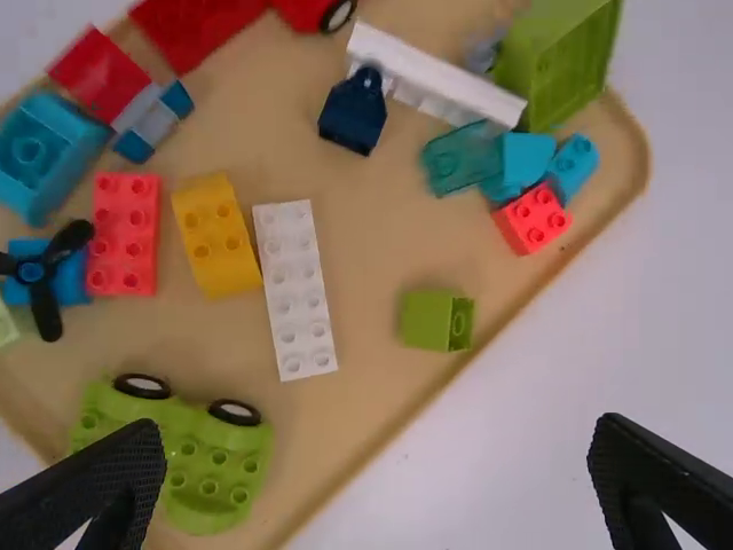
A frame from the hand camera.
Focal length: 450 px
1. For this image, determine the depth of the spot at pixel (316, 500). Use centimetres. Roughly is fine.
around 26 centimetres
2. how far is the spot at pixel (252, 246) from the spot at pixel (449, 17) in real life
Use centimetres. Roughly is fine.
around 19 centimetres
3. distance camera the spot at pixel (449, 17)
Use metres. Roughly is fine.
around 0.29 metres
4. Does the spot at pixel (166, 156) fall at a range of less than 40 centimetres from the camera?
yes
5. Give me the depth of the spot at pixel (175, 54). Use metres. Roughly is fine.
around 0.24 metres
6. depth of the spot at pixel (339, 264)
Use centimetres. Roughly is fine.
around 27 centimetres
